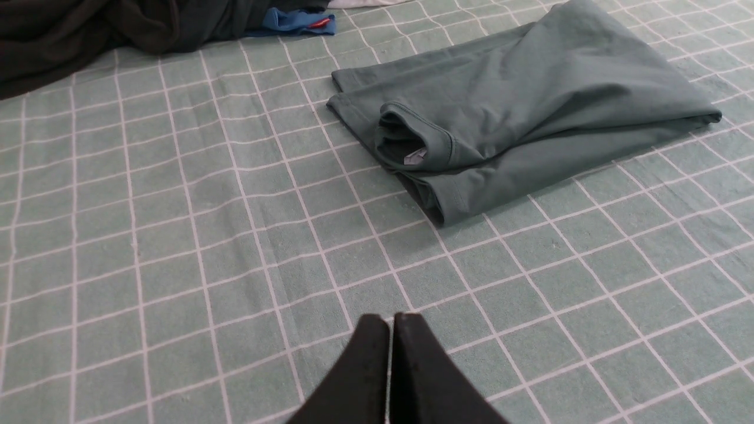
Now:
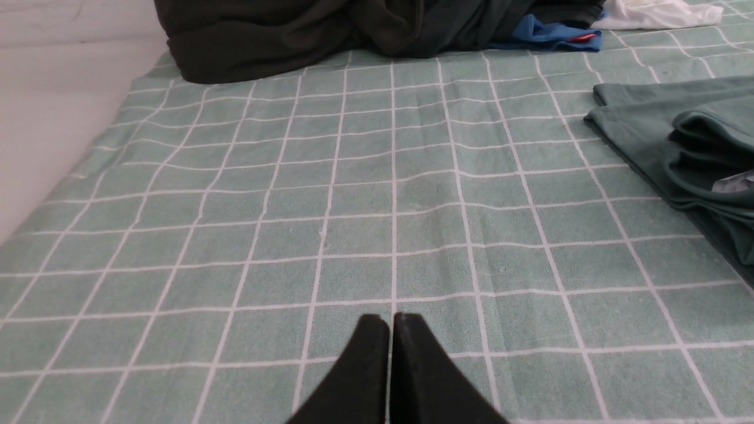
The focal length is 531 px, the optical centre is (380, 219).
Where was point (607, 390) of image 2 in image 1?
[351, 311]
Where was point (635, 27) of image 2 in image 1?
[361, 6]
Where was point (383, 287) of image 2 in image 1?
[194, 278]
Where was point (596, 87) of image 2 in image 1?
[333, 73]
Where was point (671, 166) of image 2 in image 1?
[378, 148]
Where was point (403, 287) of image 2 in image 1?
[210, 275]
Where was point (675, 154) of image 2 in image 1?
[381, 139]
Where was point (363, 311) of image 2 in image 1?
[182, 301]
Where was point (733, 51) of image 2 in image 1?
[429, 26]
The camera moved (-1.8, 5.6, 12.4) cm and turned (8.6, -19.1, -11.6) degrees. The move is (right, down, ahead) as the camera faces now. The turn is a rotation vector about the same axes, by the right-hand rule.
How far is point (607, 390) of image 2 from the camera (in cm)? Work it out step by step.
Match in image 1: (351, 311)
Lens distortion: small
Without the rotation = (351, 311) rotated by (-8.6, 19.1, 11.6) degrees = (505, 411)
Disparity in x = 505 − 607 = -102 px
Pixels from centre = 505 − 380 = 125 px
Depth = (focal length × move right − pixels from centre × move ahead) / disparity = (531 × (-1.8) − 125 × 12.4) / (-102) = (-955.8 − 1550) / (-102) = -2505.8 / (-102) = 24.6 cm
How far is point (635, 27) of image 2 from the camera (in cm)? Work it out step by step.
Match in image 1: (361, 6)
Lens distortion: small
Without the rotation = (361, 6) rotated by (-8.6, 19.1, 11.6) degrees = (575, 103)
Disparity in y = 103 − 27 = 76 px
Pixels from centre = 103 − 219 = -116 px
Depth = (focal length × move down − pixels from centre × move ahead) / disparity = (531 × 5.6 − (-116) × 12.4) / 76 = (2973.6 − (-1438.4)) / 76 = 4412 / 76 = 58.1 cm
